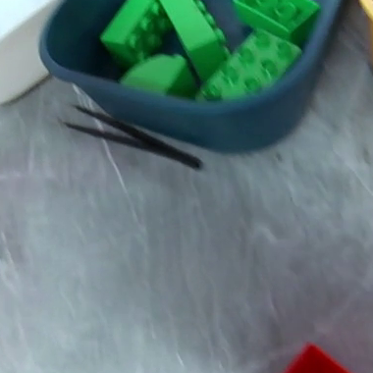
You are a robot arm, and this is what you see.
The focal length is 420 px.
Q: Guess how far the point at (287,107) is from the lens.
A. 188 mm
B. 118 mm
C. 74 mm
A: A.
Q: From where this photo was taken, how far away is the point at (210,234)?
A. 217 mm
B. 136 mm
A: A.
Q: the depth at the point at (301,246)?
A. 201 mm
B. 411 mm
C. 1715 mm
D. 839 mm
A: A.
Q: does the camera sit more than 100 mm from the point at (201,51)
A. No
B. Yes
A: B.
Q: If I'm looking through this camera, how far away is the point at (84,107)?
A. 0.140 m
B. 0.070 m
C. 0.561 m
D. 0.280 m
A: D.
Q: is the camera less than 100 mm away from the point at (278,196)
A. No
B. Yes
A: A.
